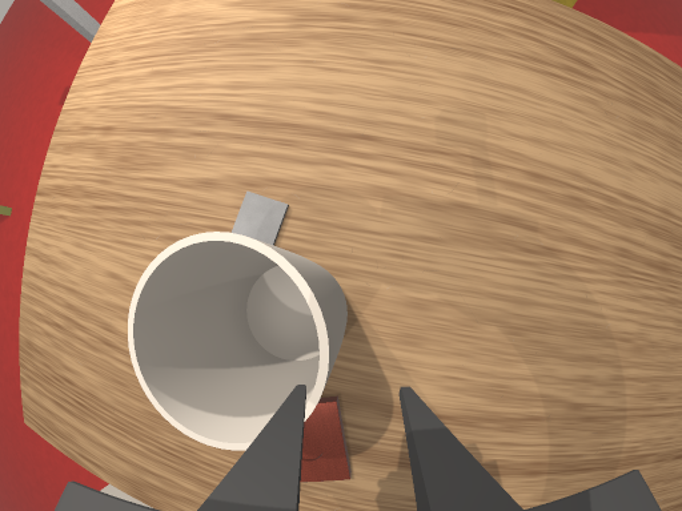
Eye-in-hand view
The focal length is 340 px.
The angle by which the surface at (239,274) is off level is 88°.
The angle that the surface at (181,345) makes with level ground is 90°.
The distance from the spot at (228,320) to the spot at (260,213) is 4.5 inches.
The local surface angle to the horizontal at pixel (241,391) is 89°.
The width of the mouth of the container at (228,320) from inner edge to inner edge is 4.3 inches.
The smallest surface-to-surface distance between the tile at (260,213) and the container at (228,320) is 0.5 inches.
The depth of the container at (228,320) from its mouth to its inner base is 7.1 inches.
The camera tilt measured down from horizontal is 84°.
